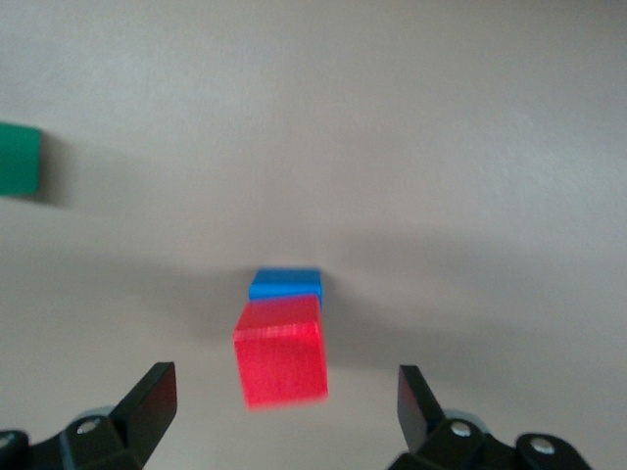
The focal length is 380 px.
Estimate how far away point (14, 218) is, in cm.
29.2
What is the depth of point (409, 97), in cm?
28.0
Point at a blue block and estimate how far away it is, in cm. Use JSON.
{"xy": [284, 285], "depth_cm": 26.2}
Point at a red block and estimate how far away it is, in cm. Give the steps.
Pixel: (280, 352)
Endpoints: (237, 355), (323, 347)
Apparent size = √((323 - 237)² + (355 - 347)²) = 86 px
True size ≈ 4.6 cm
Depth = focal length · true size / apparent size = 380 · 4.6 / 86 = 20.3 cm
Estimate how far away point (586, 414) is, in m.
0.330
